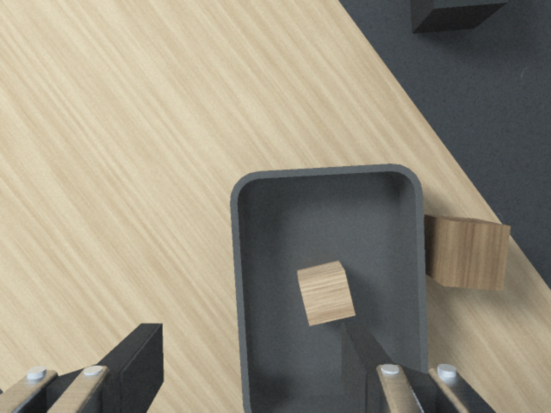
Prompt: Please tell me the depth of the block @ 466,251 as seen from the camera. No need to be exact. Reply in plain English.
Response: In camera coordinates, the block @ 466,251 has a depth of 9 inches.

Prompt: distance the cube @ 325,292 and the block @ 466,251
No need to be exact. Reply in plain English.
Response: distance from the cube @ 325,292 to the block @ 466,251 is roughly 3 inches

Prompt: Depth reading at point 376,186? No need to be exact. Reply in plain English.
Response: The distance between the lens and point 376,186 is 11 inches.

